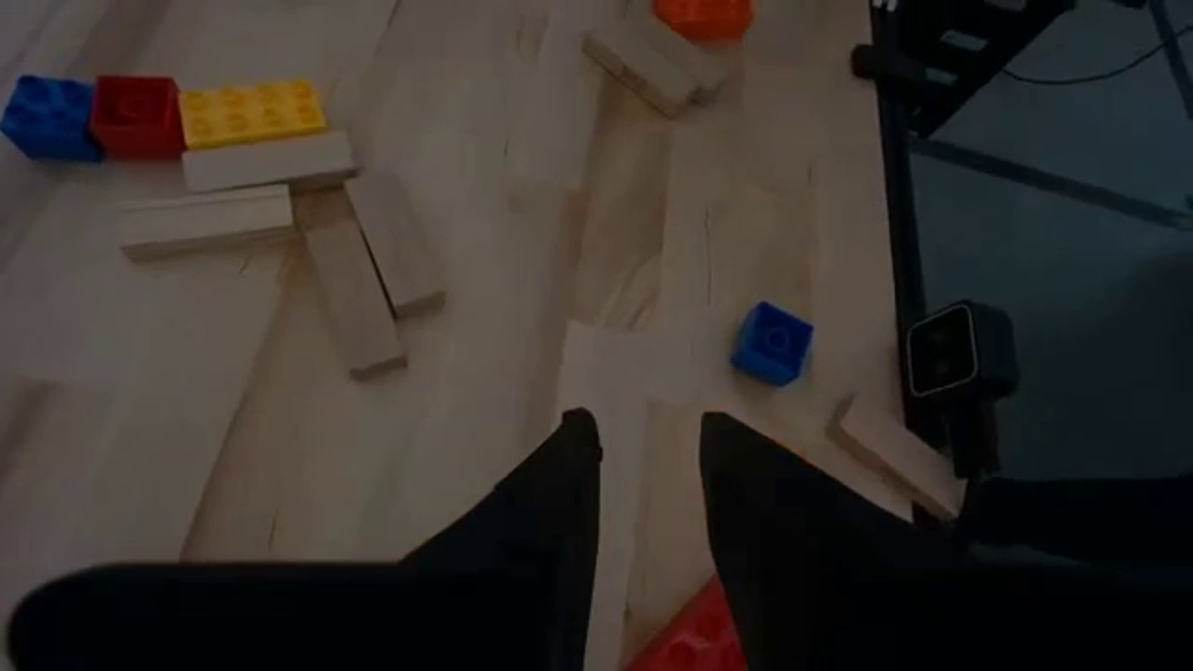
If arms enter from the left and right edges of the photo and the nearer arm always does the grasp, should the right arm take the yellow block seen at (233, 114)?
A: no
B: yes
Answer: A
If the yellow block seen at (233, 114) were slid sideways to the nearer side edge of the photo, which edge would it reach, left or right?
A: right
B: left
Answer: B
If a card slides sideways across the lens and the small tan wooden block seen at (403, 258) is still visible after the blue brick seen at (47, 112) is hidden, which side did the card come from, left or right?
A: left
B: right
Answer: A
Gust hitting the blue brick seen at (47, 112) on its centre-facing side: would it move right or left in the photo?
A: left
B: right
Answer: A
